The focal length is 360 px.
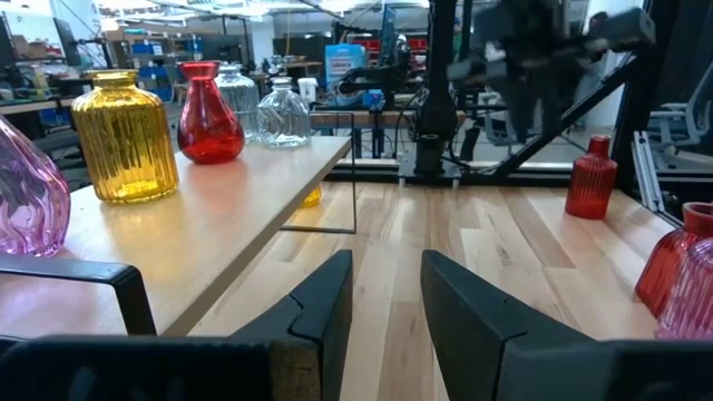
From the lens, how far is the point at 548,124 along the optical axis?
1.184 feet

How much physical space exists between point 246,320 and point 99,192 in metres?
0.182

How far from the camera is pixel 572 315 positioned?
36.0 cm

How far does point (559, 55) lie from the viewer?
33.3 centimetres

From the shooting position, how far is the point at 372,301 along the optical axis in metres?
0.393

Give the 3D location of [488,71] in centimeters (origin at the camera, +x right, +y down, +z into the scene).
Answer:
(13.6, -13.8, 37.8)

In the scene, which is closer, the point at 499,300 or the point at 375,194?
the point at 499,300

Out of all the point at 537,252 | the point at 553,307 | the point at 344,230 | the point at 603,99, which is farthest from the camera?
the point at 603,99

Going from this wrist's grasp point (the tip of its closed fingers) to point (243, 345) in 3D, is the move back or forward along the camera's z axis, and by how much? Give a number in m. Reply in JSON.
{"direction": "back", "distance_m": 0.074}

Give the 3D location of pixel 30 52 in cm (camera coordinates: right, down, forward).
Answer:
(-333.7, -152.7, 363.3)

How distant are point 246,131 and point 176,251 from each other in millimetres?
297

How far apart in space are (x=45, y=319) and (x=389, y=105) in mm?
1888

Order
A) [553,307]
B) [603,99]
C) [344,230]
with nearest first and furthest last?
[553,307] → [344,230] → [603,99]

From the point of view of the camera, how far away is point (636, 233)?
51.9 cm

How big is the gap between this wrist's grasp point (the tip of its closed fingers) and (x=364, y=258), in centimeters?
37.3

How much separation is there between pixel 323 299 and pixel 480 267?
1.346 ft

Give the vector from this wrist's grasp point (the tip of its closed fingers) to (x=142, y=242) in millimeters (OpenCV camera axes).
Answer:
(-141, 4, 106)

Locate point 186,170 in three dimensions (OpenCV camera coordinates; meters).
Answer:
(-0.172, -0.032, 0.359)

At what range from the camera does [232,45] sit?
438.6 cm

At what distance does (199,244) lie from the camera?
0.693 feet

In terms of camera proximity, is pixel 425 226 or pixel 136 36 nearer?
pixel 425 226

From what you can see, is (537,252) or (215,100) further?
(537,252)

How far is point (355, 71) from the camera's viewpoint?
1.916 meters

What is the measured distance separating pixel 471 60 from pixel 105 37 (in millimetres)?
4901

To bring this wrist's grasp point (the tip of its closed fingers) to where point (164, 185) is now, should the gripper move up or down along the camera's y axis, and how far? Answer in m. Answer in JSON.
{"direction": "up", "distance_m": 0.033}

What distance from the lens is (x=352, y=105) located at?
2015 mm

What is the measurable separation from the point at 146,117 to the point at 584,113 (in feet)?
2.269
